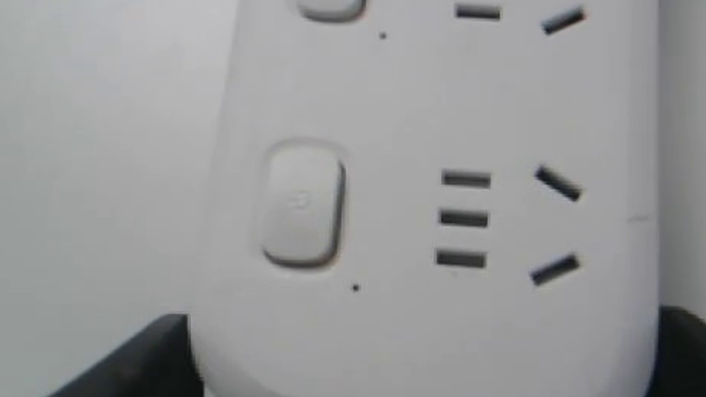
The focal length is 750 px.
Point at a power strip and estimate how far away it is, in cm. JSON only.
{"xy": [428, 260], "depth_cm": 10.6}
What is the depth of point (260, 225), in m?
0.105
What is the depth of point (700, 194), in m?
0.148
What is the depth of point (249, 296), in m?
0.104
